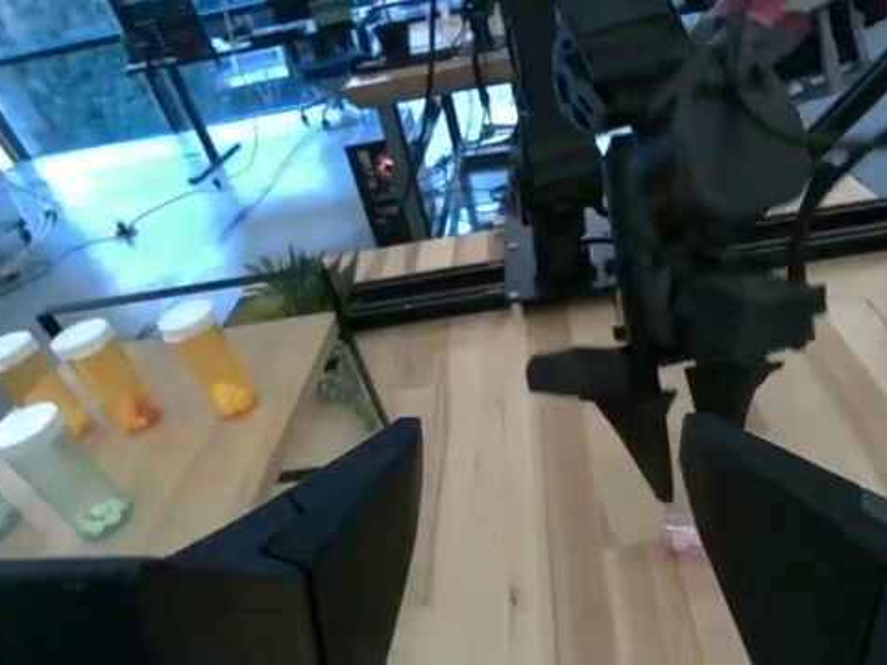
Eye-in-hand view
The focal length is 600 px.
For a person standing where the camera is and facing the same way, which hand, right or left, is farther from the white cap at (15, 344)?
Right.
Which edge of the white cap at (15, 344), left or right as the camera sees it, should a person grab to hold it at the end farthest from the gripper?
Left.
